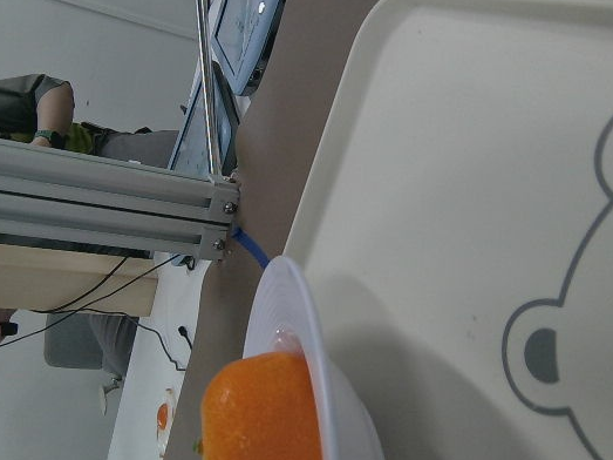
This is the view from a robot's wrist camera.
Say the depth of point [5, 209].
I'd estimate 36.8 centimeters.
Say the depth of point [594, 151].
I'd estimate 16.8 centimeters.
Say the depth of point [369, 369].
I'd estimate 25.4 centimeters.
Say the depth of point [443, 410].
I'd estimate 21.0 centimeters.
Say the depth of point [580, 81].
I'd estimate 17.6 centimeters.
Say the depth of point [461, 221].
I'd estimate 21.5 centimeters.
